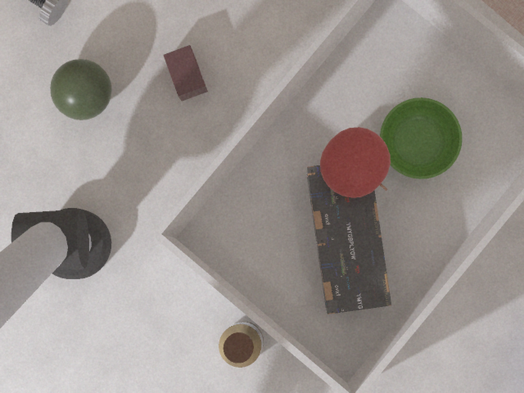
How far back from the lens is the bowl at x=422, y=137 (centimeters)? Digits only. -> 112.4
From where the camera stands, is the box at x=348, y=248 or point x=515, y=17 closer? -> box at x=348, y=248
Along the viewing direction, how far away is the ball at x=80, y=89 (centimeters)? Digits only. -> 108.2
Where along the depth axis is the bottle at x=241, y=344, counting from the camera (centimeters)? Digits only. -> 102.0
